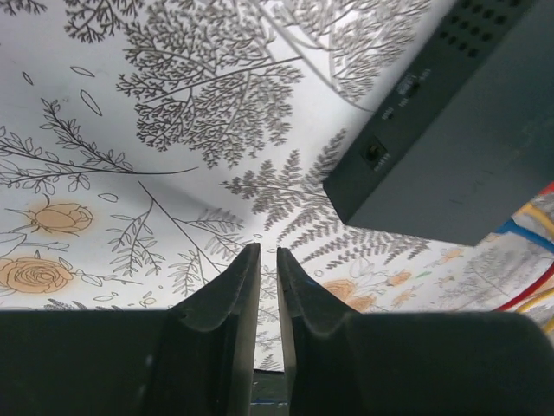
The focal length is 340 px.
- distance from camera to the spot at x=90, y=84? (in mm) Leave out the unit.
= 99
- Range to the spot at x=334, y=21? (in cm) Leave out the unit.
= 10.4
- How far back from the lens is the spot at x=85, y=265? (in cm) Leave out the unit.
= 15.3
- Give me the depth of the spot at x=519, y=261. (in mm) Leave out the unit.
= 296
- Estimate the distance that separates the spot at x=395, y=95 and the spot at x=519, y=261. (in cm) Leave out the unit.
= 25.8
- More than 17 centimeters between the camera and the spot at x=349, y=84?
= Nope.
